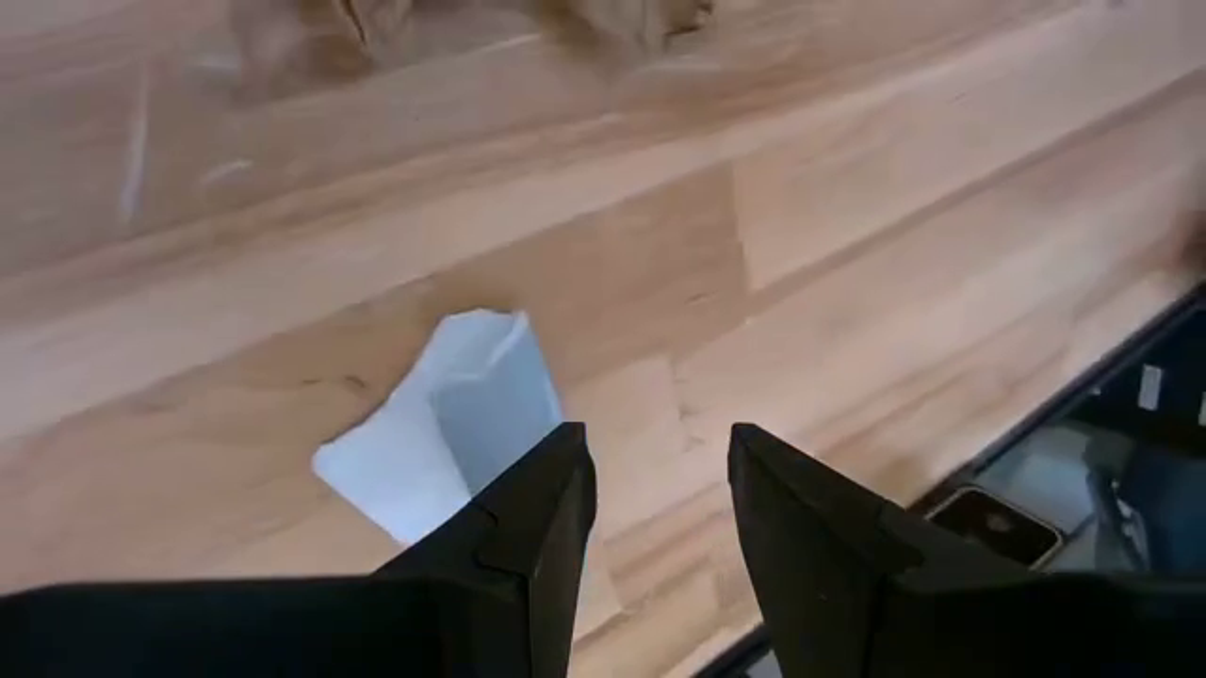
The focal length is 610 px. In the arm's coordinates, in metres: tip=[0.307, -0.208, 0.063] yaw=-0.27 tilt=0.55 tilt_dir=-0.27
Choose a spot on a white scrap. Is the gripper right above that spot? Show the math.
White scrap: at (443, 424)
Where the gripper would land: (526, 350)
Error right in the image ≈ -0.024 m
Error up in the image ≈ -0.016 m
Image right, in the arm's axes = (cos(yaw), sin(yaw)) = (cos(-0.27), sin(-0.27)) = (0.964, -0.267)
Image up, in the arm's axes = (-sin(yaw), cos(yaw)) = (0.267, 0.964)
Move = error right × image right + error up × image up = -0.024 × (0.964, -0.267) + (-0.016) × (0.267, 0.964) = (-0.027, -0.009) m
New position = tip + move = (0.307, -0.208) + (-0.027, -0.009) = (0.280, -0.217) m
Distance to move = √((-0.027)² + (-0.009)²) = 0.028 m
Lined up (within 0.02 m)? 0.028 ≥ 0.02, so no
